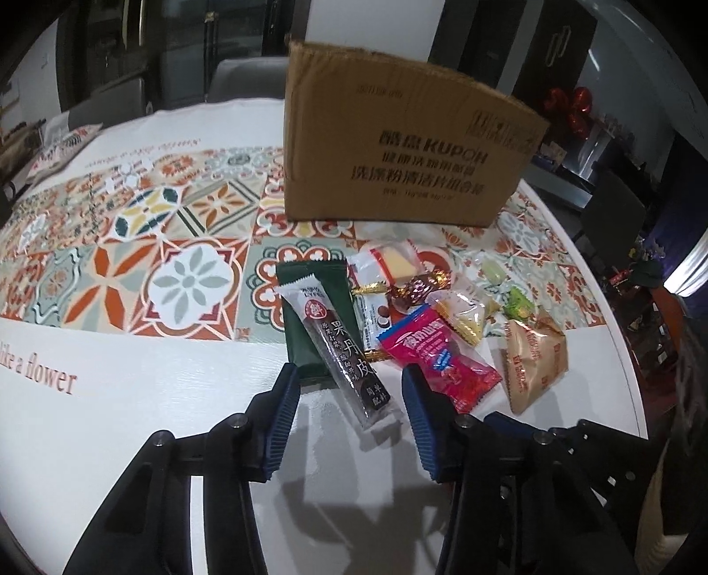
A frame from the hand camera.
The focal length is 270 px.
[INFO] the patterned tablecloth at pixel x=133, y=248 camera depth: 0.19 meters.
[INFO] the long dark fruit-leather bar at pixel x=343, y=350 depth estimate: 0.14 meters.
[INFO] distance from the spot at x=228, y=243 to the dark green packet at pixel x=301, y=340: 0.11 meters.
[INFO] distance to the spot at x=436, y=286 minus distance to the dark green packet at pixel x=301, y=340: 0.04 meters.
[INFO] the spot at x=228, y=243 depth: 0.21 meters.
[INFO] measured depth of the spot at x=236, y=440: 0.07 meters.
